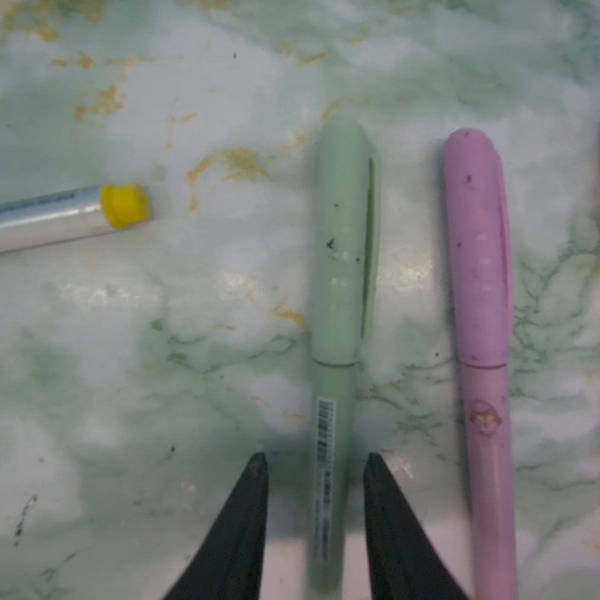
How much must you move, and which ways, to put your fingers on the yellow-ended white pen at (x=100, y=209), in centimetres? No need to be exact. Answer: 5 cm to the left, 7 cm up, 1 cm forward
